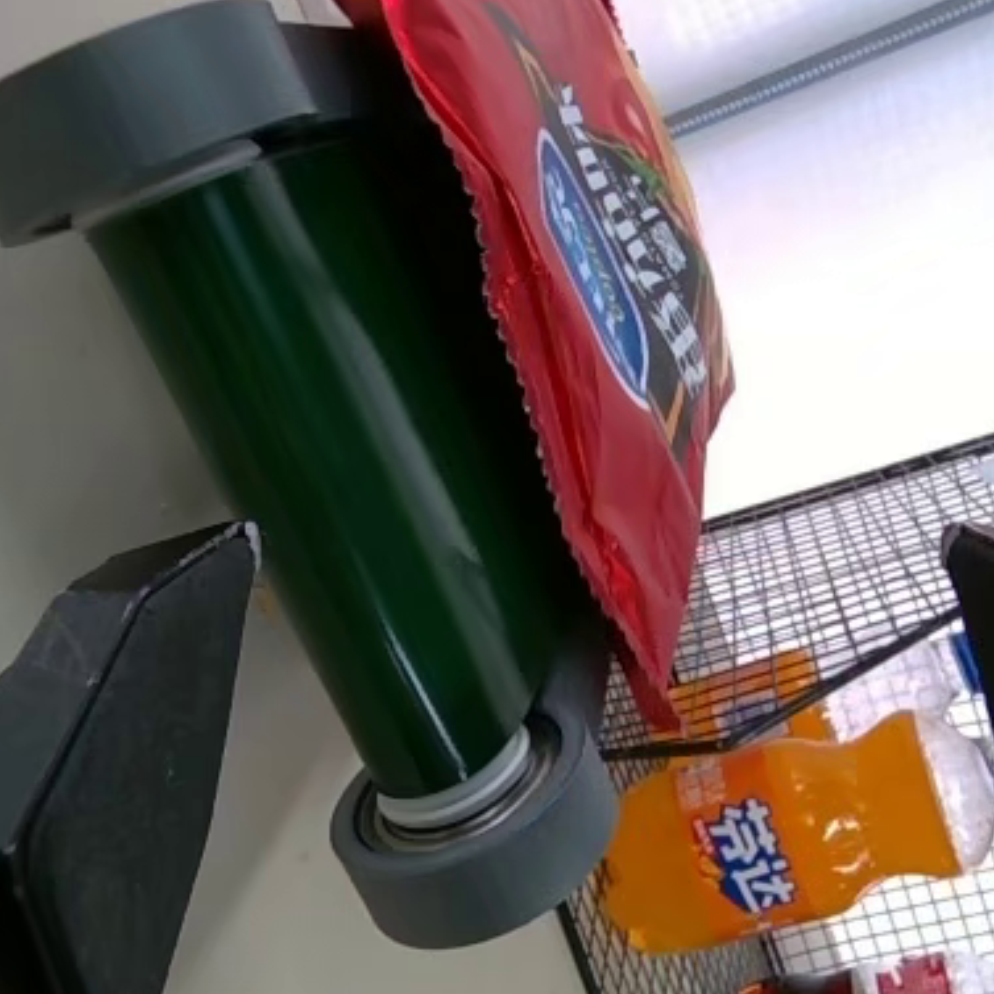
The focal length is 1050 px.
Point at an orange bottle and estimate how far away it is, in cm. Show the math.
Pixel: (768, 834)
Edges: (779, 741), (817, 919)
Apparent size = √((817 − 779)² + (919 − 741)²) = 182 px
Real size ≈ 5.9 cm
Depth = focal length × real size / apparent size = 1050 × 5.9 / 182 = 34.0 cm
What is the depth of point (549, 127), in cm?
15.3
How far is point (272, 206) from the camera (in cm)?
12.3
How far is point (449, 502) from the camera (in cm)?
13.9
